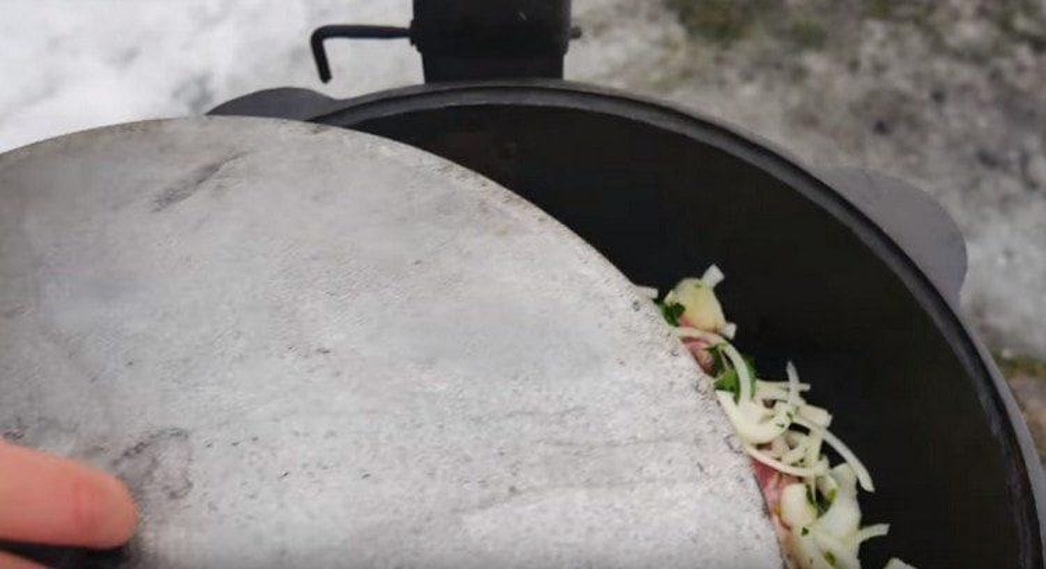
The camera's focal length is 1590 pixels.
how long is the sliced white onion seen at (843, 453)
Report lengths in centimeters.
Somewhere around 5.5 centimeters.
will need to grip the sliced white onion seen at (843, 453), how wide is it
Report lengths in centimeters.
Somewhere near 0.6 centimeters.
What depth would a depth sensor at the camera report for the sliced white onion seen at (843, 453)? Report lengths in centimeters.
I'd estimate 83.2 centimeters.
